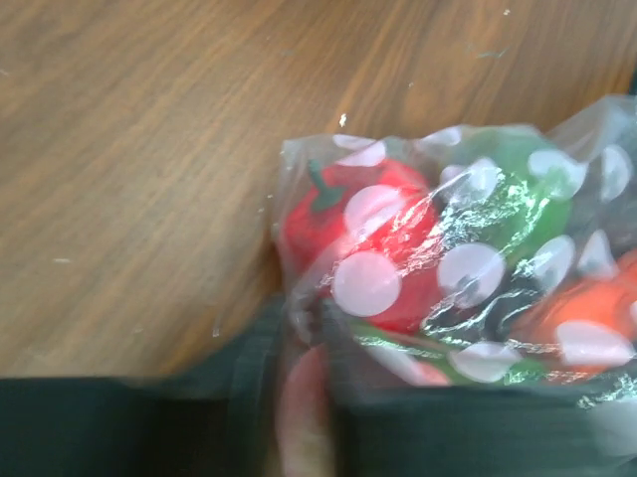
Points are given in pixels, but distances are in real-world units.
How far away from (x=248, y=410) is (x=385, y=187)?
10.3cm

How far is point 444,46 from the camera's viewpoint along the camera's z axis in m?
0.299

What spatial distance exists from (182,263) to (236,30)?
0.468 feet

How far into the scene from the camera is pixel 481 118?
302 millimetres

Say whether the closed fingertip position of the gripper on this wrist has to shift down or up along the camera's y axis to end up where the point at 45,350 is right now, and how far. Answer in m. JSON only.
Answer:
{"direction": "down", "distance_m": 0.023}

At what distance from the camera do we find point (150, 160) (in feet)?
0.646

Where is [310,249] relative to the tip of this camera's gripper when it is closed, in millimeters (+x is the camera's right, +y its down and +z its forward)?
(2, -21, 11)

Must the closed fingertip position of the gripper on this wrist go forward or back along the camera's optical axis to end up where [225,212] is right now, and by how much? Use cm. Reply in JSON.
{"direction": "forward", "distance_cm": 6.0}

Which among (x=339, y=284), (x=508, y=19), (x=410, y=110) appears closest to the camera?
(x=339, y=284)

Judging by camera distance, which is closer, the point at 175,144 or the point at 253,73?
the point at 175,144

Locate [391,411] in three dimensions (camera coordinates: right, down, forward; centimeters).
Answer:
(0.7, 1.8, 4.1)

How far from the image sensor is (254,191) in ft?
0.710

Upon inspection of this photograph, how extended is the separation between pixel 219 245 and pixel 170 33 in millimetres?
122

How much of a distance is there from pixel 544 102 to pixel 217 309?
327mm

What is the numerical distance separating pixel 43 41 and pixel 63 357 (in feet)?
0.495

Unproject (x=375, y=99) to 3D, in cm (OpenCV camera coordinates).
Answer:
(3.4, -9.6, 26.3)

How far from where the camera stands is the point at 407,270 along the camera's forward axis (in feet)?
0.489

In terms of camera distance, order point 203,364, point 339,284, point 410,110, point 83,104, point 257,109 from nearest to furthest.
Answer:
point 203,364 → point 339,284 → point 83,104 → point 257,109 → point 410,110

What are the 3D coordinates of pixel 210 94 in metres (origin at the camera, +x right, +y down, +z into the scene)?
(-0.064, -0.082, 0.216)

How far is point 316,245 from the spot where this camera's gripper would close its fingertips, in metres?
0.025

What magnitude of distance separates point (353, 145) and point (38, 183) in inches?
6.55

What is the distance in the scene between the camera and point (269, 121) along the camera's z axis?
228 millimetres

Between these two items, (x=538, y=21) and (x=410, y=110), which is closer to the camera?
(x=410, y=110)

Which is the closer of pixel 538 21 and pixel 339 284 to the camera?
pixel 339 284

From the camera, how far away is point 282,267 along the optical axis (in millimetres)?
214

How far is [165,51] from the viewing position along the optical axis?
210mm

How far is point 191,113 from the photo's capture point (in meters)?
0.210
